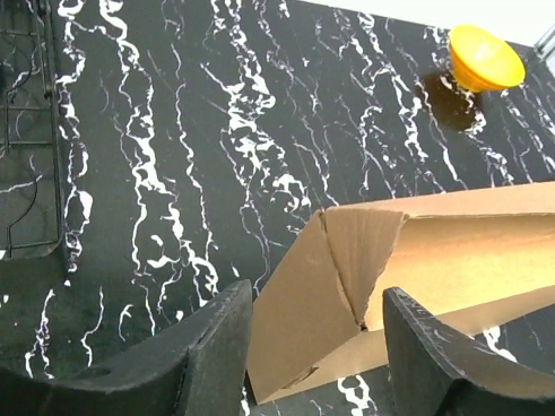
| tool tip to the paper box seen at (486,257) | 0.112 m |
